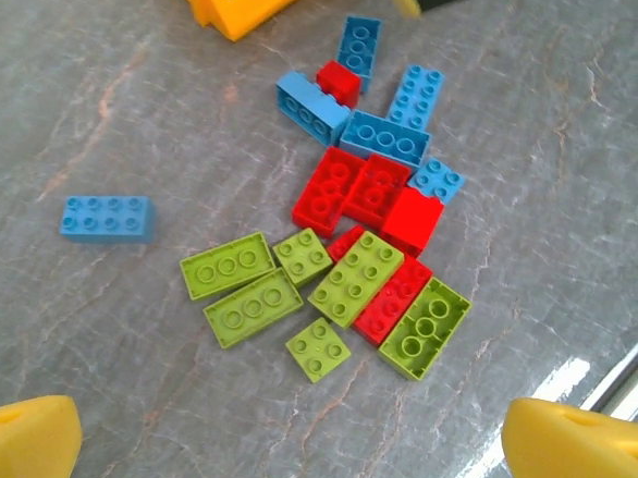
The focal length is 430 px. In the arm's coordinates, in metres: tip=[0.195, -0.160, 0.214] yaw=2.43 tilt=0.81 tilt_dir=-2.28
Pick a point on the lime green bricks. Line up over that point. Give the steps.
Lime green bricks: at (355, 277)
Going straight down, the gripper lands at: (295, 418)
Offset right in the image ≈ 0.041 m
Offset up in the image ≈ 0.088 m
Image right, in the arm's axes = (cos(yaw), sin(yaw)) = (cos(2.43), sin(2.43)) = (-0.757, 0.653)
Image up, in the arm's axes = (-sin(yaw), cos(yaw)) = (-0.653, -0.757)
Move = offset right · image right + offset up · image up = 0.041 · (-0.757, 0.653) + 0.088 · (-0.653, -0.757) = (-0.089, -0.040) m
New position = tip + move = (0.195, -0.160) + (-0.089, -0.040) = (0.106, -0.200) m
Length of the move = √((-0.089)² + (-0.040)²) = 0.098 m
Lined up before moving (within 0.02 m)? 0.098 ≥ 0.02, so no
